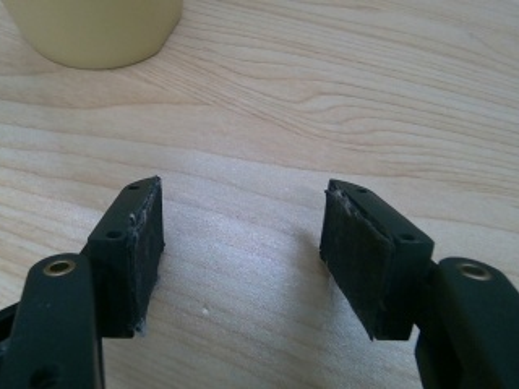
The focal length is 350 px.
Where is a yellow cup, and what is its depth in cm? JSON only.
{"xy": [93, 29], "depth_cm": 12.7}
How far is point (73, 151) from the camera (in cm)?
12.5
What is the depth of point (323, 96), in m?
0.14
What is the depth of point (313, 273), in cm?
10.7
